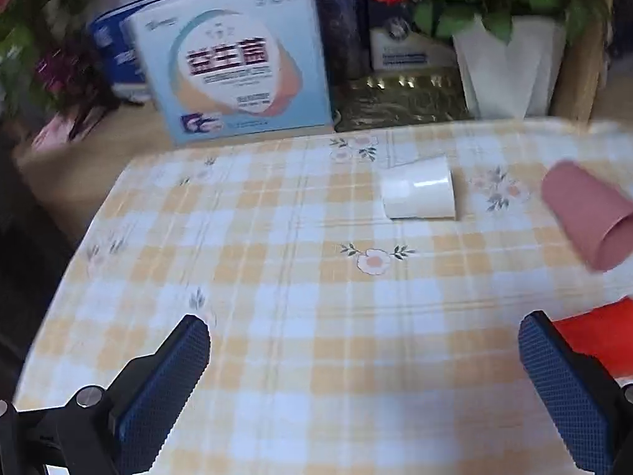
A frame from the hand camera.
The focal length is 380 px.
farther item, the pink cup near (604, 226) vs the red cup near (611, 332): pink cup
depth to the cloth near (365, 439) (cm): 23.1
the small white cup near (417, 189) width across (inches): 2.6
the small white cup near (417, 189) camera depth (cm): 35.0
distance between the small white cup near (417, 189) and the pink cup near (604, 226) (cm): 17.3
